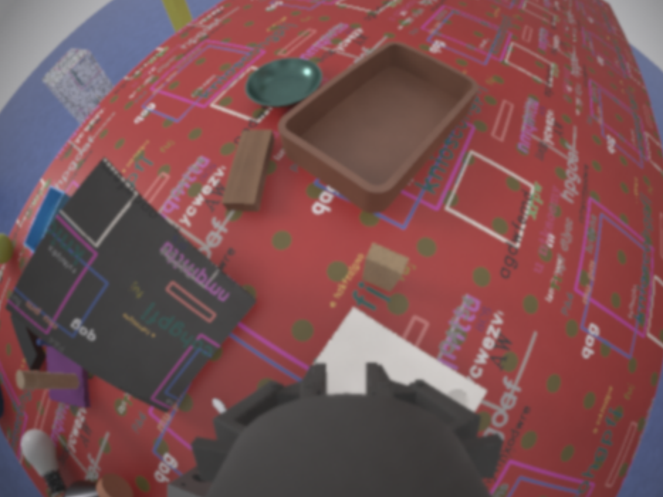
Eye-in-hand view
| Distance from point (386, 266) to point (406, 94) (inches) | 9 inches |
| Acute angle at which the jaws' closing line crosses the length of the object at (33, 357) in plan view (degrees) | 39 degrees |
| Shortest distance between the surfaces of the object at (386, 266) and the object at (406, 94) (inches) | 2 inches |
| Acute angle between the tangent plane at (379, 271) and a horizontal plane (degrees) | 89 degrees |
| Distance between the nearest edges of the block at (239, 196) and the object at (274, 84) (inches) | 1 inch |
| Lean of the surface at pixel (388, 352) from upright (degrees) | 90 degrees |
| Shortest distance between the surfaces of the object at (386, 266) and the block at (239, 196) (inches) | 4 inches |
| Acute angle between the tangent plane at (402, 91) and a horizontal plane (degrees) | 0 degrees |
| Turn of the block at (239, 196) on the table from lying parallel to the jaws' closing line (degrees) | 86 degrees |
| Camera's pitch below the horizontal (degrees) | 71 degrees |
